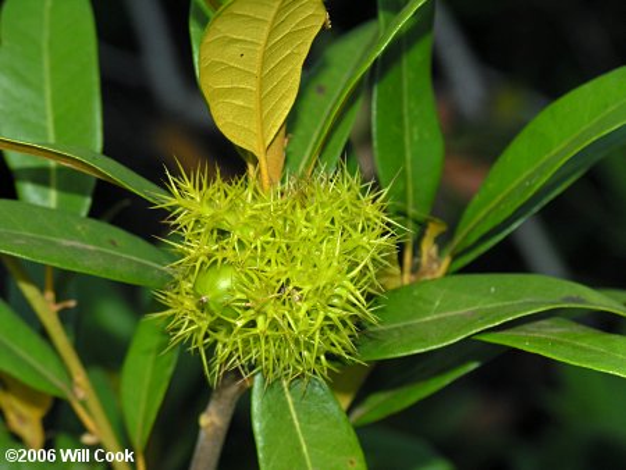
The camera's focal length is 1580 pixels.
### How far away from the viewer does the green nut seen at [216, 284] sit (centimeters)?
28.6 cm.

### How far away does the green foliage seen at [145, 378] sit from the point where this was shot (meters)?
Around 0.344 m.

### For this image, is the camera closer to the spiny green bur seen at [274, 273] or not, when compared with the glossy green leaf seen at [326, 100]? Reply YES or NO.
YES

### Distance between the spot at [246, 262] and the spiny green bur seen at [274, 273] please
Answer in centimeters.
Somewhere around 0.6 cm.

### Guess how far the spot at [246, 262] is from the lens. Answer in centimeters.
I'd estimate 28.6 cm.

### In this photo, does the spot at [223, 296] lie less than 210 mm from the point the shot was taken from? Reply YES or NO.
NO

